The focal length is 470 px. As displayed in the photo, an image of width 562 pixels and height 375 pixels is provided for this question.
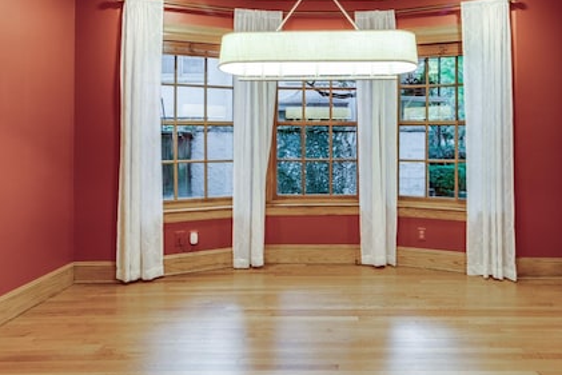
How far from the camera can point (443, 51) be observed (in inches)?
170

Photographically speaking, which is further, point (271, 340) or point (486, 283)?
point (486, 283)

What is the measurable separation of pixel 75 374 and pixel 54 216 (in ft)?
5.67

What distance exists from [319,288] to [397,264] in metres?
1.04

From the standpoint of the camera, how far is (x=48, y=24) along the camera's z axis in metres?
3.83

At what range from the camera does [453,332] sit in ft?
9.78

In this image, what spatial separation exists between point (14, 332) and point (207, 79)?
2.60 m

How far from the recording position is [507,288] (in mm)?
3840

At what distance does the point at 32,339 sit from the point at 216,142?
227cm

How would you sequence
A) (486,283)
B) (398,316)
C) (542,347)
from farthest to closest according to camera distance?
(486,283) → (398,316) → (542,347)

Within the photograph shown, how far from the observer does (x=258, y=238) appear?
182 inches

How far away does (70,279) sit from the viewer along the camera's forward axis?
425cm

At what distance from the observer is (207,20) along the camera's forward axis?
4.45 m

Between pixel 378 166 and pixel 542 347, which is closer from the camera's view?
pixel 542 347

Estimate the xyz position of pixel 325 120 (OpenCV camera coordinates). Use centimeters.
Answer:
(46, -69, 476)

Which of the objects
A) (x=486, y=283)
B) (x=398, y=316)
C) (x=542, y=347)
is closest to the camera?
(x=542, y=347)

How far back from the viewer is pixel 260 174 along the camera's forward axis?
14.9ft

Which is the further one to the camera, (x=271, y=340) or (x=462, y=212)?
(x=462, y=212)

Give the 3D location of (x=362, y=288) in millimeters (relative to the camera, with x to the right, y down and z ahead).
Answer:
(683, 835, 3918)

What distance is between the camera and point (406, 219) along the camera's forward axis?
4600mm

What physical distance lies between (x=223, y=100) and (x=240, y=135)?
0.45 m

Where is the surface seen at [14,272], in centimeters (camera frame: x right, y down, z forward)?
(-188, 59, 354)

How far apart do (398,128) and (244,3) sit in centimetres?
194
